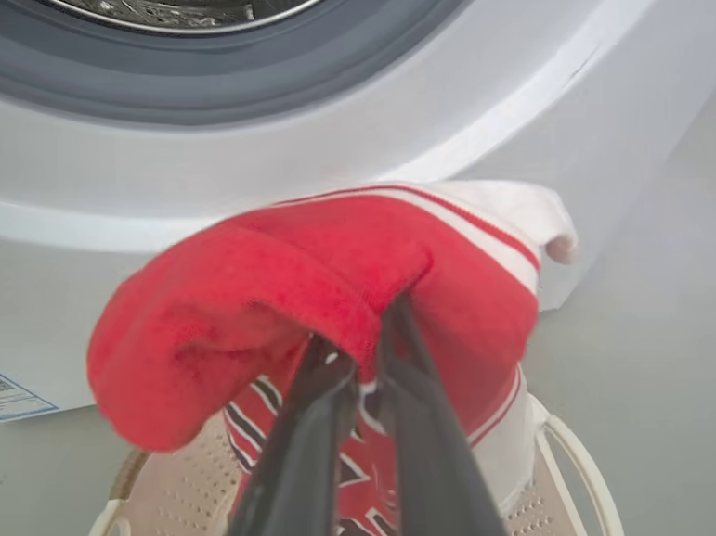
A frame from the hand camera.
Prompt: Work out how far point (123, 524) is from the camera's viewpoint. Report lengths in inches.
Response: approx. 11.1in

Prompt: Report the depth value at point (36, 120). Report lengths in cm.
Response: approx. 23.0cm

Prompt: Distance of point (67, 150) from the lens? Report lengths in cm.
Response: approx. 24.7cm

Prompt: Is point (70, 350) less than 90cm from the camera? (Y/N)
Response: Y

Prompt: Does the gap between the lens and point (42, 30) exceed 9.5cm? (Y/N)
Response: Y

